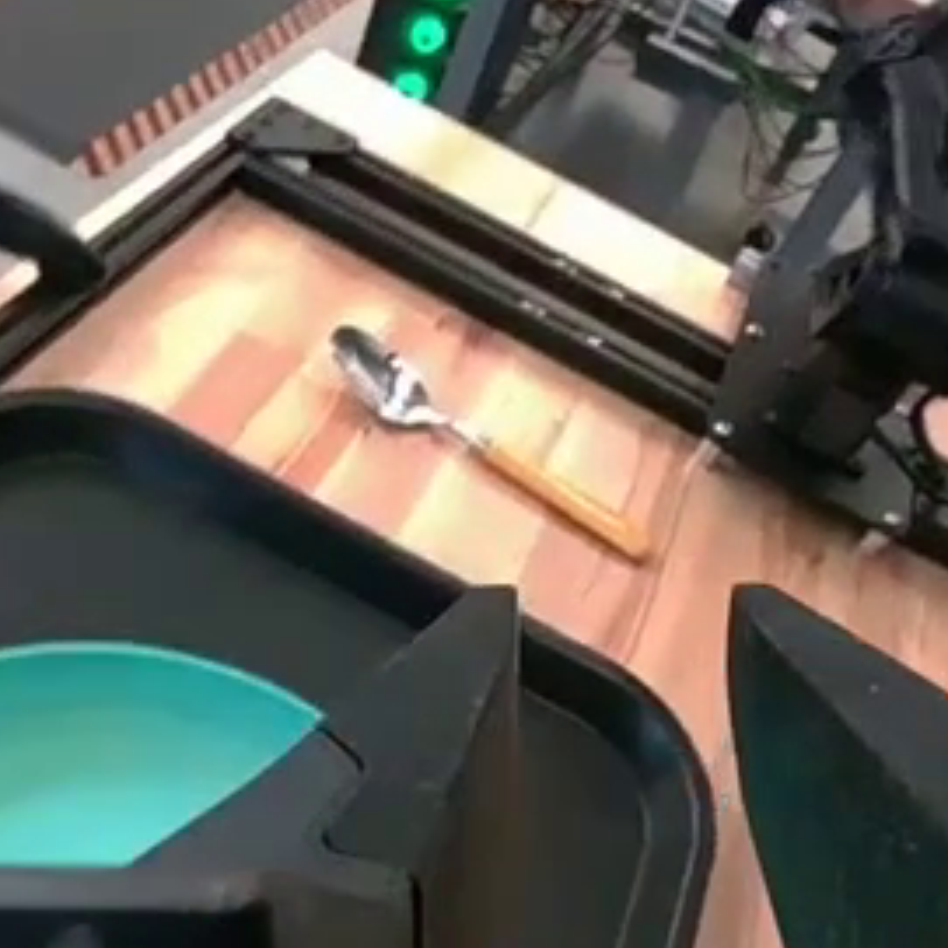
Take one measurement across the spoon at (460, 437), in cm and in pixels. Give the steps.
Real size: about 18.9 cm
Edges: (334, 348), (637, 562)
Apparent size = sqrt((637 - 334)^2 + (562 - 348)^2) = 371 px
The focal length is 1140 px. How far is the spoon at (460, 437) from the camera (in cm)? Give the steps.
Depth = focal length * real size / apparent size = 1140 * 18.9 / 371 = 58.1 cm
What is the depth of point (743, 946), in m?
0.45
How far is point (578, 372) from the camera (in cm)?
65.6
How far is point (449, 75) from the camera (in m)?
1.87
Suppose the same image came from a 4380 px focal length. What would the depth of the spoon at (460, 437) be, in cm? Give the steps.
Depth = focal length * real size / apparent size = 4380 * 18.9 / 371 = 223.1 cm
